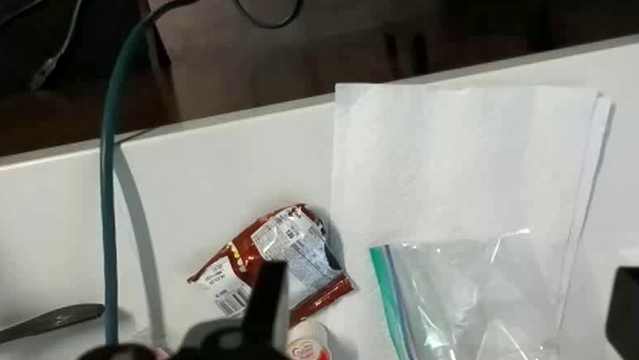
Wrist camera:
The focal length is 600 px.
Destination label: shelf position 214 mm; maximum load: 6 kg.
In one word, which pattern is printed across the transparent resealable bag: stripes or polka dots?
Neither
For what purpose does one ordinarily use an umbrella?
An umbrella is ordinarily used to shelter a person from rain or sun.
Is it the surface at (x=631, y=296) or the packet at pixel (x=282, y=239) that's farther from the camera?
the packet at pixel (x=282, y=239)
Compute the norm of the vector from the surface at (x=547, y=99) to the packet at pixel (x=282, y=239). A rough figure will do.
204 millimetres
How far apart, point to point, are the surface at (x=387, y=305) and the surface at (x=631, y=296)? A rough figure will do.
299 millimetres
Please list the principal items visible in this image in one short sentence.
The image shows a snack packet, a clear plastic bag, a paper towel, a cable, a dark handle and part of a small container on a table.
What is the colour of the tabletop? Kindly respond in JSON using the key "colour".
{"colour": "white"}
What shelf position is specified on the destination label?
The specified shelf position is 214 mm.
